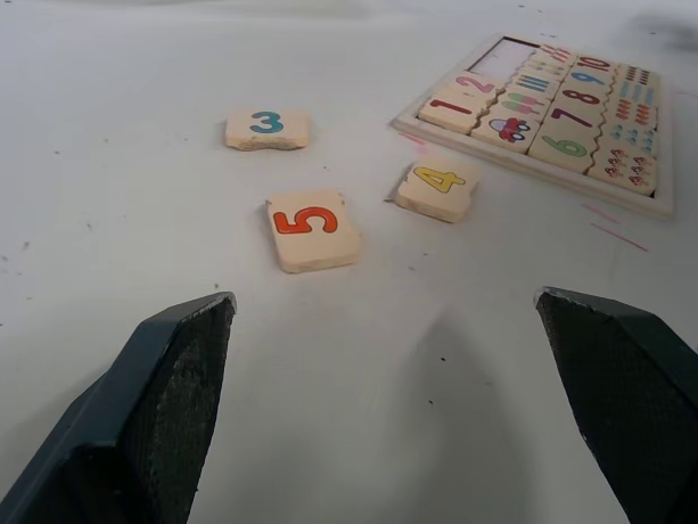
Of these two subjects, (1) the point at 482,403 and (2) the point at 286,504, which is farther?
(1) the point at 482,403

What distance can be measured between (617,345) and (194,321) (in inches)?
2.89

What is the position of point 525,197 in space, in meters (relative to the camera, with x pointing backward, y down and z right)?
(-0.188, -0.027, 0.075)

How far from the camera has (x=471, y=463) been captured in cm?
10.4

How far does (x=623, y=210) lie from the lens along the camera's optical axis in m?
0.19

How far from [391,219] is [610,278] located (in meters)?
0.08

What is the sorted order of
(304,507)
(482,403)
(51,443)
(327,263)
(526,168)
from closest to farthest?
(51,443)
(304,507)
(482,403)
(327,263)
(526,168)

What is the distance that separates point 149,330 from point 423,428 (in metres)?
0.07

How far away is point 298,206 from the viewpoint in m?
0.16

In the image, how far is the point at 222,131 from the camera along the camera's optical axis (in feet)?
0.66

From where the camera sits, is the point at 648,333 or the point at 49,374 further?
the point at 49,374

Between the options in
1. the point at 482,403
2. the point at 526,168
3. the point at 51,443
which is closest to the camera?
the point at 51,443

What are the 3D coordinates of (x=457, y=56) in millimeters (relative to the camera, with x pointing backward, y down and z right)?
(-310, -144, 76)

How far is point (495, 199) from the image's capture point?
18.5cm

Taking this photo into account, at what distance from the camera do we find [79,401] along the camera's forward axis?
0.06 meters

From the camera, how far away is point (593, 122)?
9.39 inches

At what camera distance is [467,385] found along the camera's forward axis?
0.391ft

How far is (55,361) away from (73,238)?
47 mm

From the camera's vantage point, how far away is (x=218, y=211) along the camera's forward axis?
160 millimetres

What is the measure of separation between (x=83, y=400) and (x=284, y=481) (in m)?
0.05

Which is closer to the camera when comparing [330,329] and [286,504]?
[286,504]

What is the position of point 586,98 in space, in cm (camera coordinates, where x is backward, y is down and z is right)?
(-26.4, -9.8, 14.2)

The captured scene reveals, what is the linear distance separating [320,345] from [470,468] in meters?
0.05
